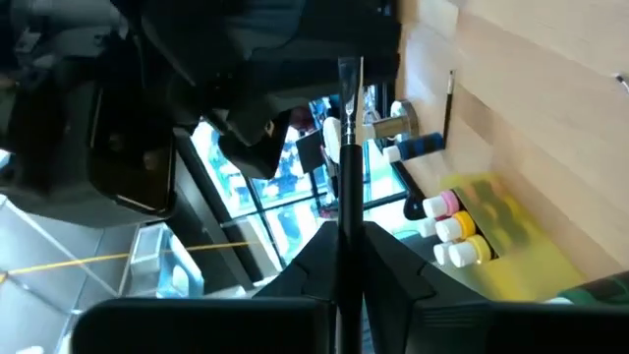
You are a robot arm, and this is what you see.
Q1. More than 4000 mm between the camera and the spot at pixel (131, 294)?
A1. no

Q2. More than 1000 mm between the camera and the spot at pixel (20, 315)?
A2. yes

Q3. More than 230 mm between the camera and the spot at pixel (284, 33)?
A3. no

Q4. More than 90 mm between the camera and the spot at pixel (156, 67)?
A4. yes

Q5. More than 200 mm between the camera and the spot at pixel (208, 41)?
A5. no

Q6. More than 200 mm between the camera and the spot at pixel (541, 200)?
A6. yes

